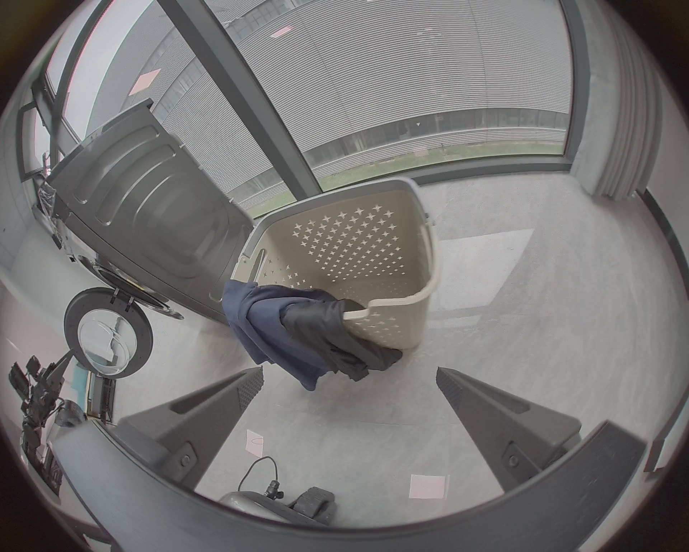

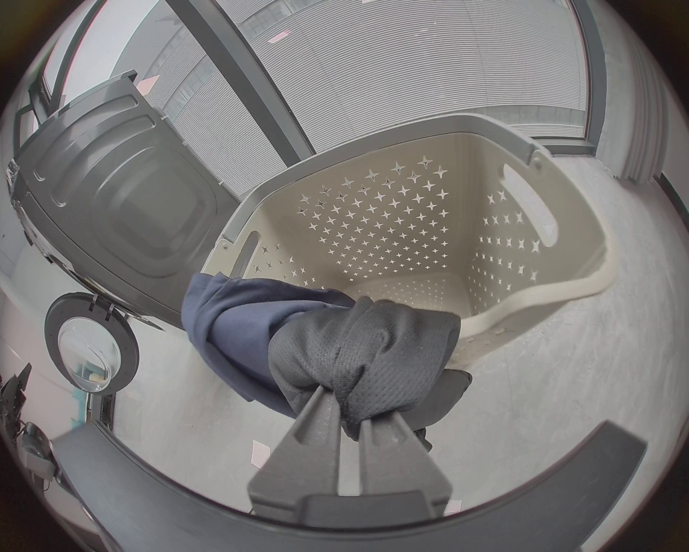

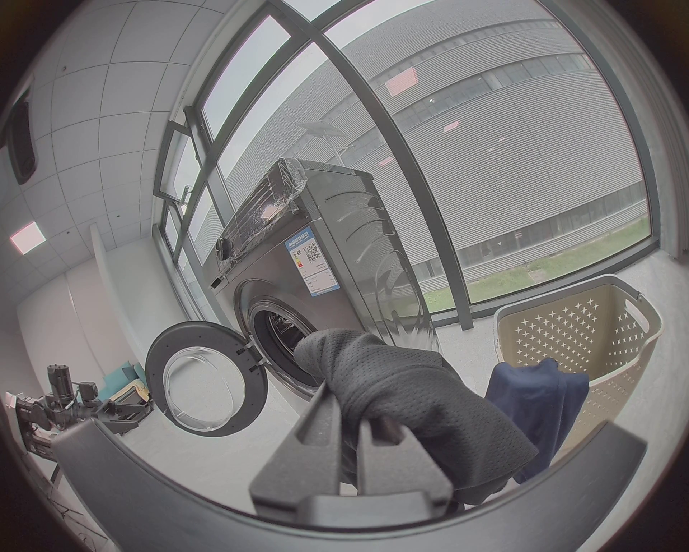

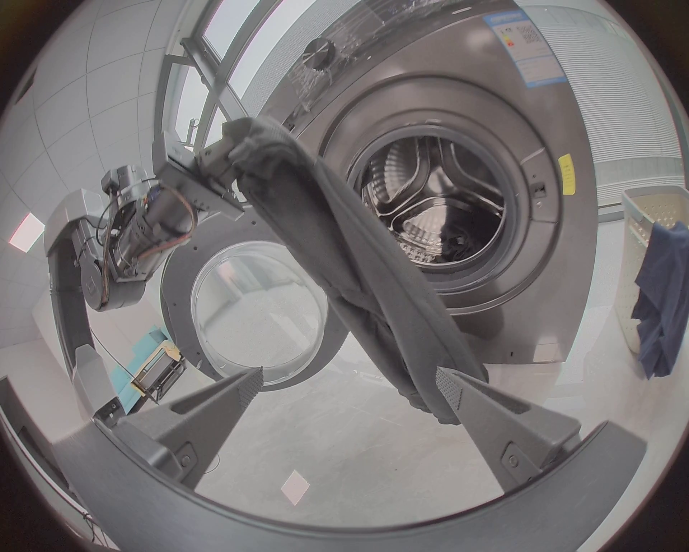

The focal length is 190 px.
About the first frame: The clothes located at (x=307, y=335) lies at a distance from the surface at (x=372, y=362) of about 149 mm.
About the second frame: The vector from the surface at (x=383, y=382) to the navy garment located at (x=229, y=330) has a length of 115 mm.
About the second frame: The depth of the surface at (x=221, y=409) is 473 mm.
